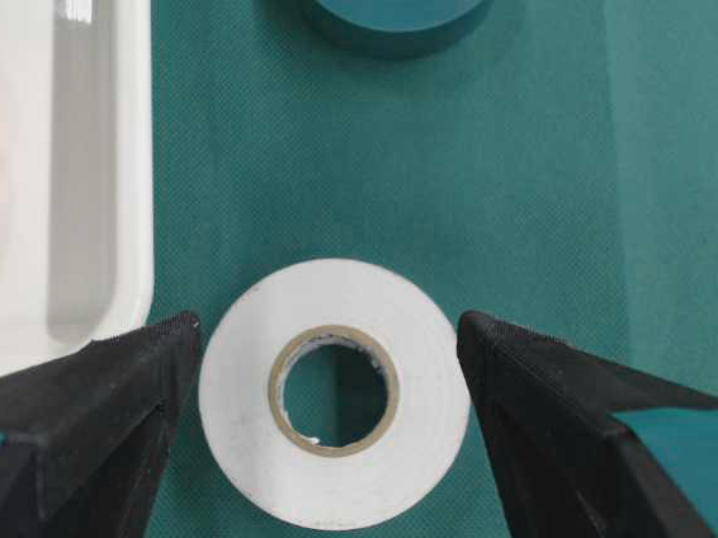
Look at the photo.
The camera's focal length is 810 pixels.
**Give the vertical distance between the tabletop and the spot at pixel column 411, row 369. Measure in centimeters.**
1.9

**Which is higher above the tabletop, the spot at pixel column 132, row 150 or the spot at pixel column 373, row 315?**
spot at pixel column 132, row 150

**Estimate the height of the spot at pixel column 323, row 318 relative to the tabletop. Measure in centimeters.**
1.9

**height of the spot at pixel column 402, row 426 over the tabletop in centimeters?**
1.9

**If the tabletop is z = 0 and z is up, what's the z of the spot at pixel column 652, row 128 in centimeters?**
0.0

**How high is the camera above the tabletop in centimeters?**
24.3

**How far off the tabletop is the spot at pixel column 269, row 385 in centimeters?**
1.8

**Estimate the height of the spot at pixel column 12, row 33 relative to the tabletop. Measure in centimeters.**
0.0

